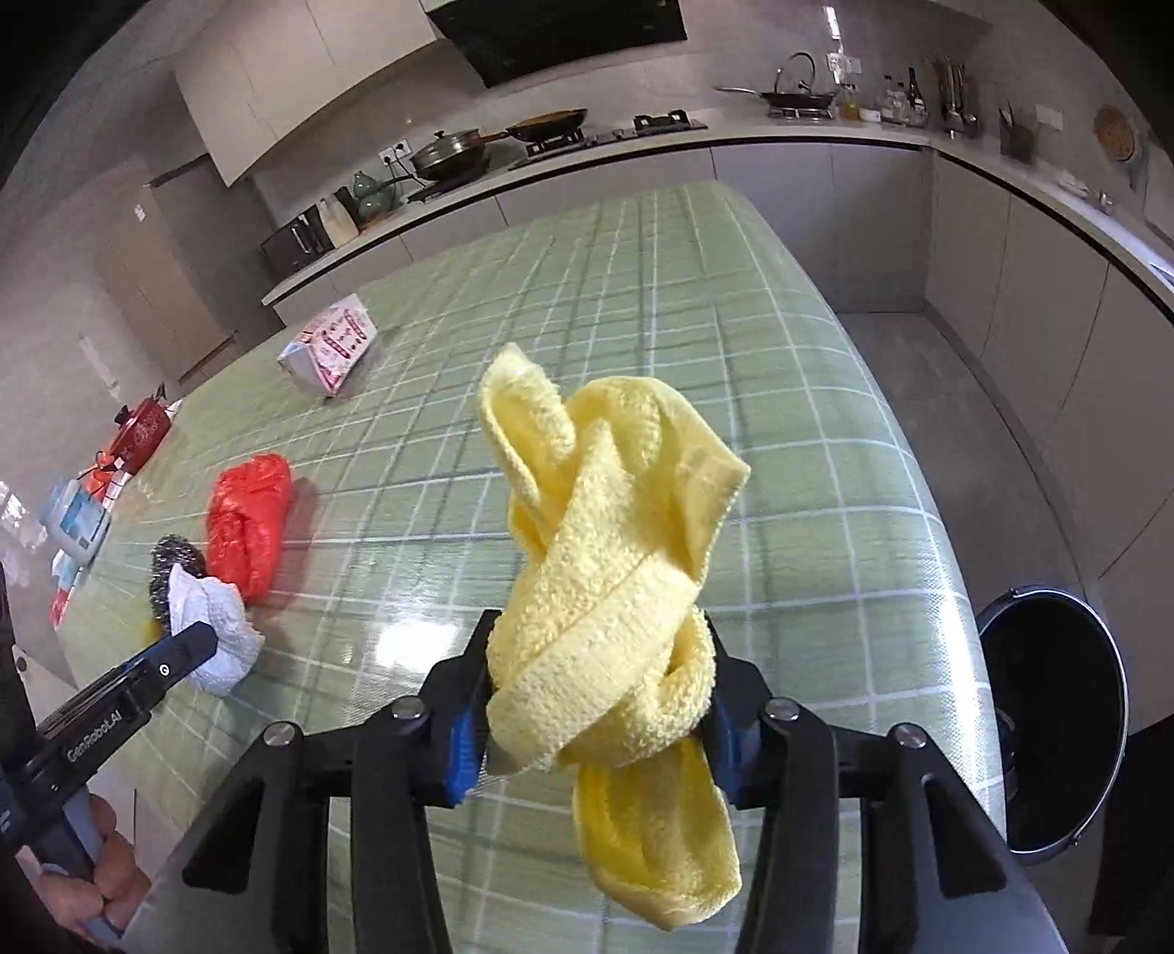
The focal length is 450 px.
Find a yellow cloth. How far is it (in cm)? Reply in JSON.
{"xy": [625, 485], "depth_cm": 9.2}
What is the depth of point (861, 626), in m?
0.11
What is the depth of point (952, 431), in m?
1.05
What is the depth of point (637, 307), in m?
0.26
